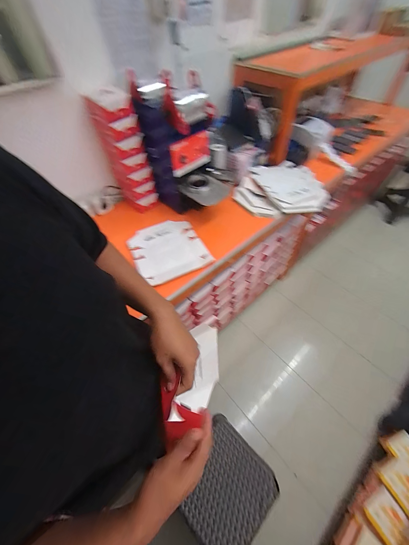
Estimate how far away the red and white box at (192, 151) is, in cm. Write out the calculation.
Opposite edges: (208, 131), (174, 176)
True size ~ 23.9 cm
Apparent size = sqrt((208 - 174)**2 + (176 - 131)**2) = 56 px
Focal length ~ 220 px
Depth = focal length * true size / apparent size = 220 * 23.9 / 56 = 93.9 cm
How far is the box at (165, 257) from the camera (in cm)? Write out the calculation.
Opposite edges: (134, 264), (199, 237)
True size ~ 30.8 cm
Apparent size = sqrt((199 - 134)**2 + (264 - 237)**2) = 70 px
Depth = focal length * true size / apparent size = 220 * 30.8 / 70 = 96.8 cm
